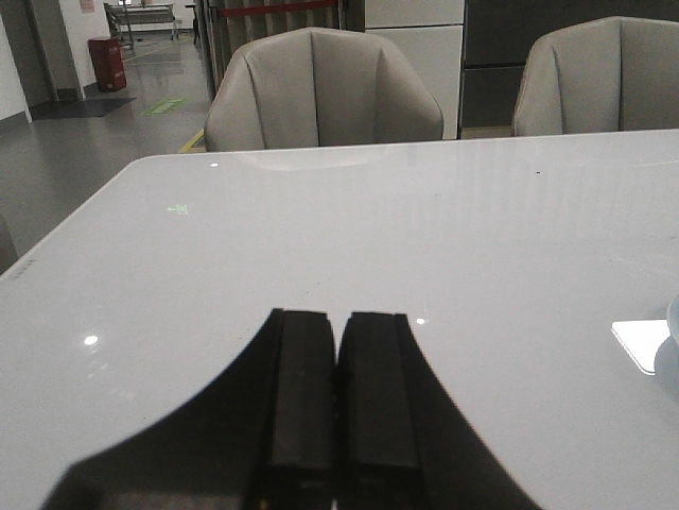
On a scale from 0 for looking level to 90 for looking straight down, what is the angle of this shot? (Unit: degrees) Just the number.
28
